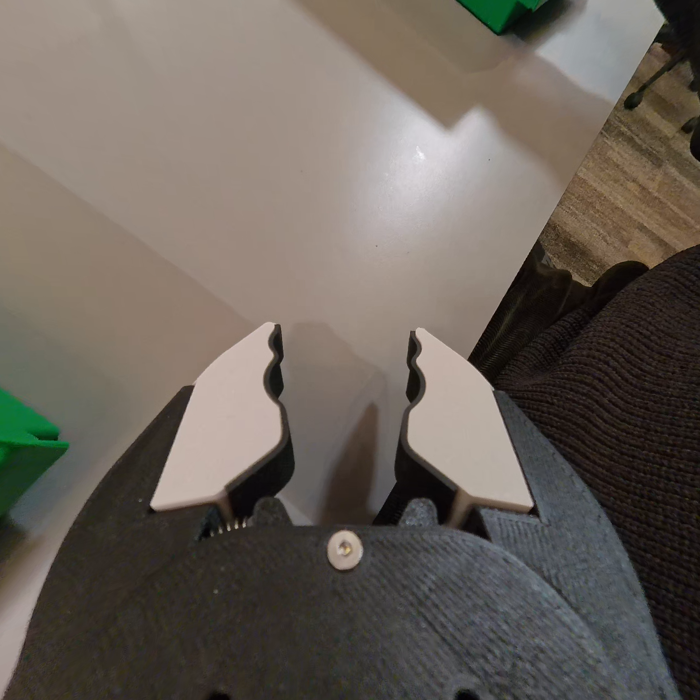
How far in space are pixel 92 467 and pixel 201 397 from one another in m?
0.087

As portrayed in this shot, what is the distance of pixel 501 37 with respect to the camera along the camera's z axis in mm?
271

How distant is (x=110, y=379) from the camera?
13.7cm

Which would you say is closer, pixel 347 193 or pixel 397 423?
pixel 397 423

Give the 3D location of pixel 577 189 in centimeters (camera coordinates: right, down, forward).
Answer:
(101.6, -71.8, 131.0)

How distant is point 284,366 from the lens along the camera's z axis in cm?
15.6

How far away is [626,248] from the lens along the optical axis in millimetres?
1280

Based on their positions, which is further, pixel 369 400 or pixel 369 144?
pixel 369 144

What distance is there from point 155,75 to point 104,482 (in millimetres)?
245

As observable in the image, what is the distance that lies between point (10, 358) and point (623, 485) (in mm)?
298

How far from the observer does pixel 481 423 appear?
0.259 feet

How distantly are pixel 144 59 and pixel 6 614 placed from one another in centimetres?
29.2

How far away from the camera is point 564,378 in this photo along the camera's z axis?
7.17 inches

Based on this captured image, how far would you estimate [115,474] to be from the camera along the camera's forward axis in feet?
0.216

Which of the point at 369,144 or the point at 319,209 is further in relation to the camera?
the point at 369,144

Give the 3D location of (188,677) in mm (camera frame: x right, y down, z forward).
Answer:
(-21, 42, 38)

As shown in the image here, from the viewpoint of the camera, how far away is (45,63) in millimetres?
171

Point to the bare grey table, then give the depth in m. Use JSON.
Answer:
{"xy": [265, 189], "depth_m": 0.180}
